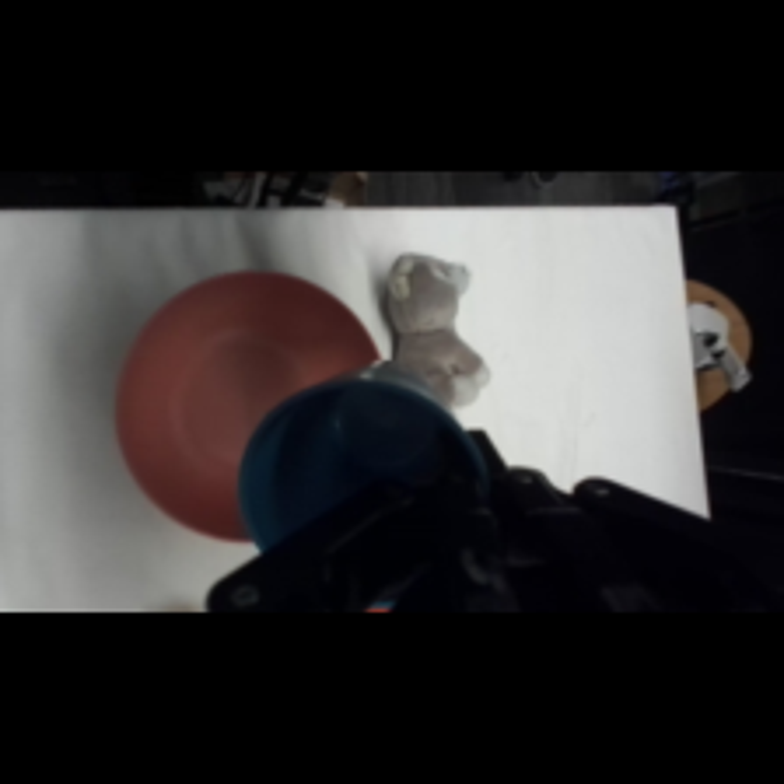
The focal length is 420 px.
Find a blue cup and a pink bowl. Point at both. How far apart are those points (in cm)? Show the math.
Blue cup: at (358, 460), depth ≈ 20.4 cm
Pink bowl: at (201, 393), depth ≈ 30.8 cm
Difference in the image plane ≈ 12.7 cm
Depth difference = 30.8 − 20.4 = 10.4 cm
Straight-line distance = √(difference in the image plane² + depth difference²) = √(12.7² + 10.4²) = 16.4 cm
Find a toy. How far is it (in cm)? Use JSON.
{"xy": [428, 330], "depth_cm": 34.8}
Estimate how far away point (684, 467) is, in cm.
59.3
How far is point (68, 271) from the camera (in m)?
0.276
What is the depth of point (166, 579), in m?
0.298
